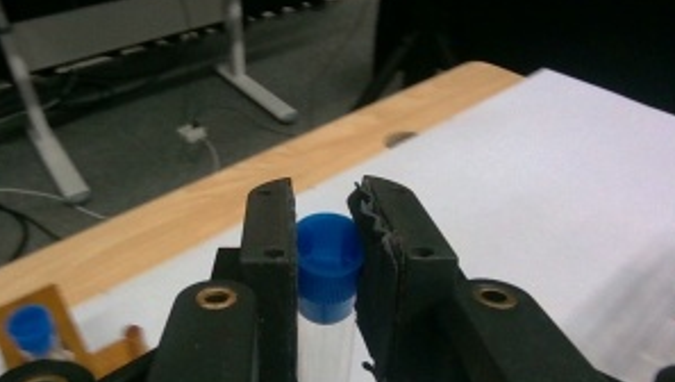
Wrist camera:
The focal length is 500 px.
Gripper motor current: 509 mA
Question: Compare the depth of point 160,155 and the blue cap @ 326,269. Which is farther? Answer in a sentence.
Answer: Point 160,155 is the farther one.

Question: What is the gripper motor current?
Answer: 509 mA

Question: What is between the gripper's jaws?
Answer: A clear tube with a blue cap

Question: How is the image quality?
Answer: The image is somewhat soft and grainy, with a dim background.

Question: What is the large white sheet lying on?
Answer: The white sheet is on a wooden table.

